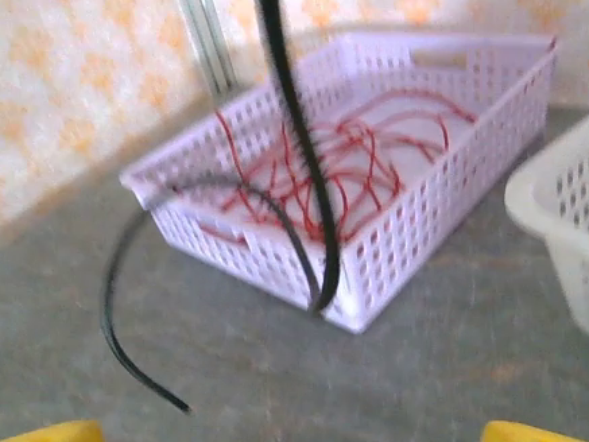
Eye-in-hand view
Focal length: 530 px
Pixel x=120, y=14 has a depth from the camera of 29.1 inches.
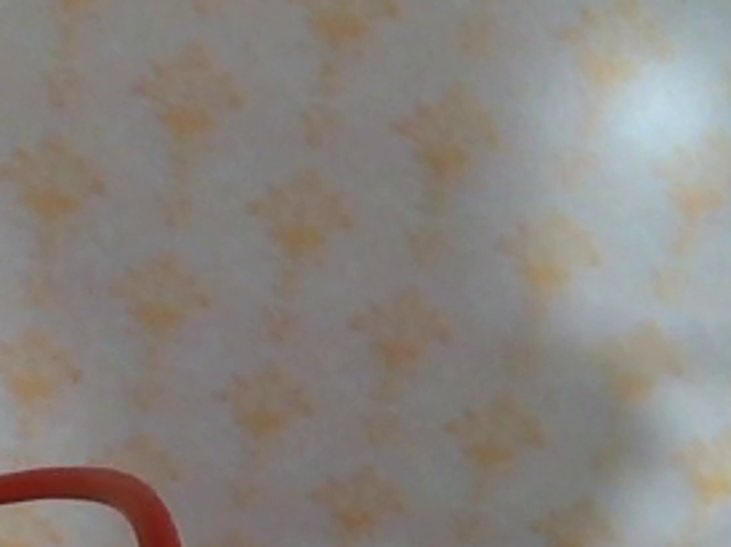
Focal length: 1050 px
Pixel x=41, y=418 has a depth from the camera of 24.7 inches.
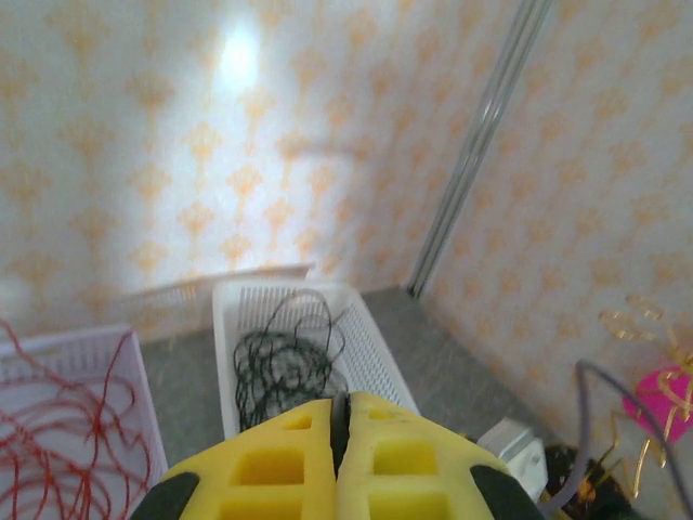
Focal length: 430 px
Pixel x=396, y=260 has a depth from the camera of 39.5 inches.
